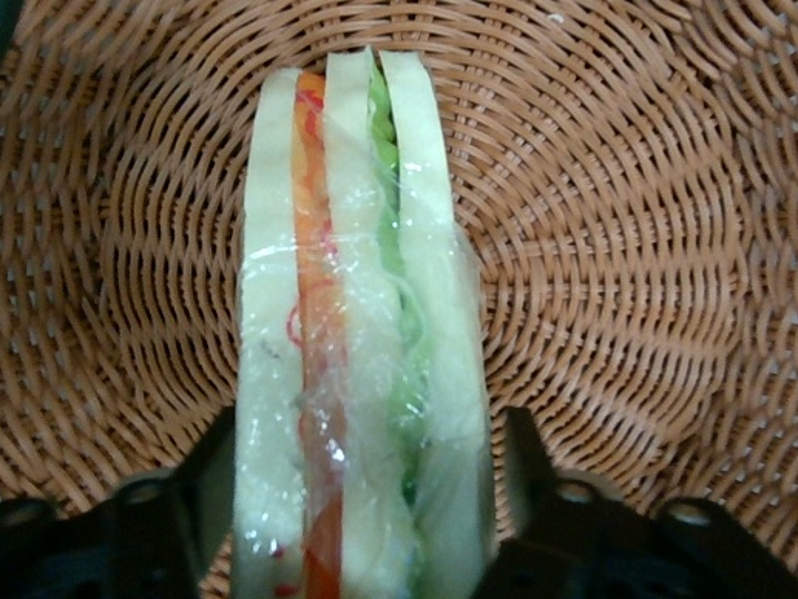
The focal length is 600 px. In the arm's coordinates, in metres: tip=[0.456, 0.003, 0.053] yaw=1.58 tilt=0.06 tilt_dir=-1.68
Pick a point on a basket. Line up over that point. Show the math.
Basket: pixel (666, 45)
Where the gripper would land: (395, 374)
Error right in the picture ~ 0.083 m
Error up in the picture ~ 0.105 m
Picture right, in the arm's axes = (cos(yaw), sin(yaw)) = (cos(1.58), sin(1.58)) = (-0.009, 1.000)
Picture up, in the arm's axes = (-sin(yaw), cos(yaw)) = (-1.000, -0.009)
Move = error right * picture right + error up * picture up = 0.083 * (-0.009, 1.000) + 0.105 * (-1.000, -0.009) = (-0.106, 0.082) m
New position = tip + move = (0.456, 0.003) + (-0.106, 0.082) = (0.350, 0.085) m
Distance to move = sqrt((-0.106)**2 + 0.082**2) = 0.134 m
Already lined up (within 0.02 m)? 0.134 >= 0.02, so no
